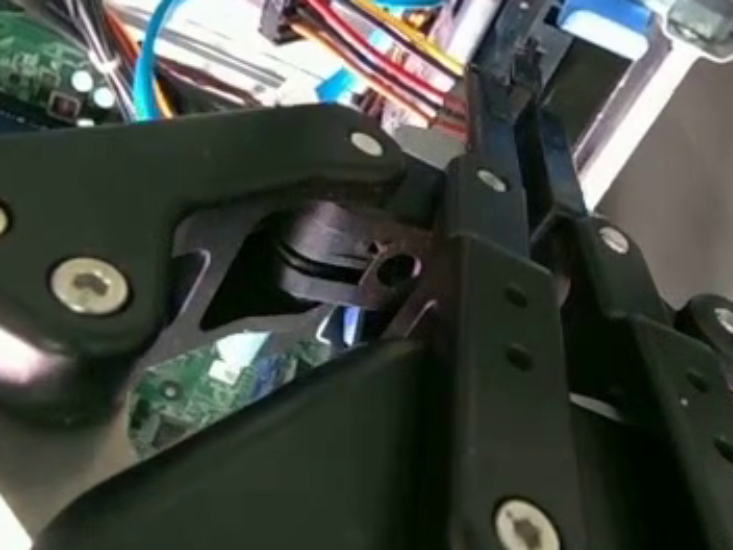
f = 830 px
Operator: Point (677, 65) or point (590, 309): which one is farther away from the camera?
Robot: Point (677, 65)
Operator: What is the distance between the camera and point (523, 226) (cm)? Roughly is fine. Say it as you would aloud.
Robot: Eleven centimetres
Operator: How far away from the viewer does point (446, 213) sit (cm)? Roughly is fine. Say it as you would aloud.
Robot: Eleven centimetres
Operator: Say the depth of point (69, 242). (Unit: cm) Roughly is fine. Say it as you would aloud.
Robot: Eight centimetres
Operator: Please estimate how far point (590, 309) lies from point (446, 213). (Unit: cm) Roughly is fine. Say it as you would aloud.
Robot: Two centimetres
